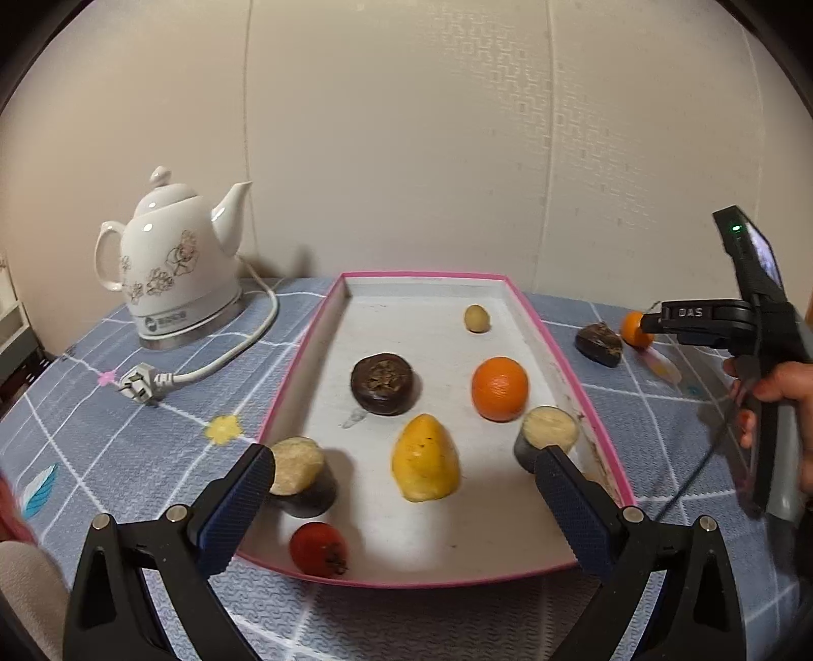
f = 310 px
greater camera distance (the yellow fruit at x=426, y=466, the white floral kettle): white floral kettle
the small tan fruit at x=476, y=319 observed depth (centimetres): 27.3
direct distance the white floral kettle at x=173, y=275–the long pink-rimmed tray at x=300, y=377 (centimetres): 18.2
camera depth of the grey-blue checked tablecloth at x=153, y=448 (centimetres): 16.2
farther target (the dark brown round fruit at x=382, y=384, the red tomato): dark brown round fruit
